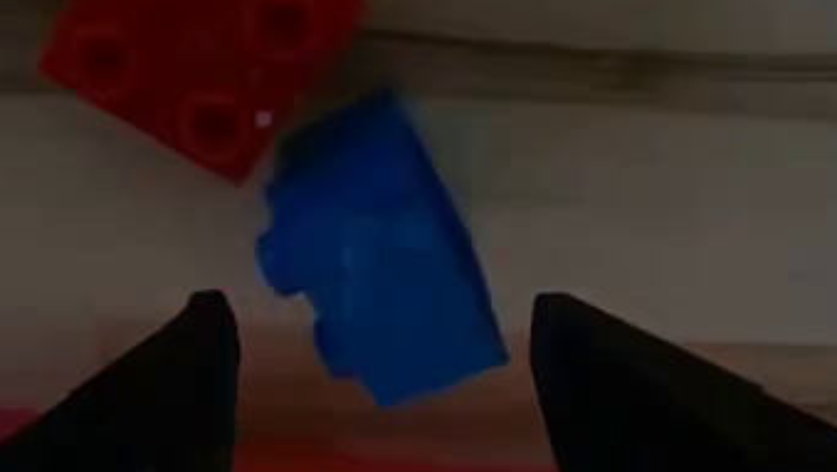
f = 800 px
> Sweeping sideways from the photo's centre, which direction gets you to the edge without ever passing the red four-stud brick seen at (203, 13), left or right?
A) left B) right
B
> If a detector's box for the blue brick seen at (374, 258) landed squarely on the red four-stud brick seen at (203, 13), is the box displaced to the right or left of where it belongs?
A) right B) left
B
